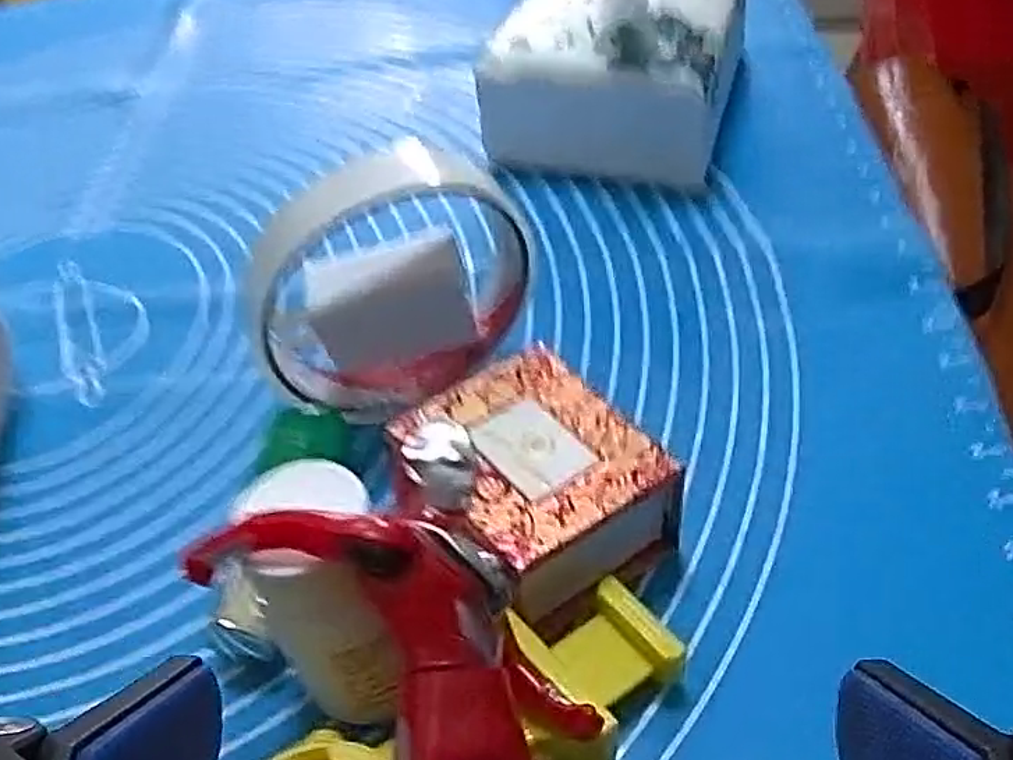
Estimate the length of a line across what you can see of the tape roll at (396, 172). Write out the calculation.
Actual size ≈ 8.4 cm
Edge pixels: (257, 349), (519, 209)
Size in the image = sqrt((519 - 257)^2 + (349 - 209)^2) = 297 px
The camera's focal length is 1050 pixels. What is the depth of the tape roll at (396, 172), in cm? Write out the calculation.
Depth = focal length * actual size / size in the image = 1050 * 8.4 / 297 = 29.7 cm
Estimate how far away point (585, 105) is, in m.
0.382
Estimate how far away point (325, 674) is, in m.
0.233
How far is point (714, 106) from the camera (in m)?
0.388
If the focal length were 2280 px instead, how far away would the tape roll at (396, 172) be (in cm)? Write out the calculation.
Depth = focal length * actual size / size in the image = 2280 * 8.4 / 297 = 64.5 cm
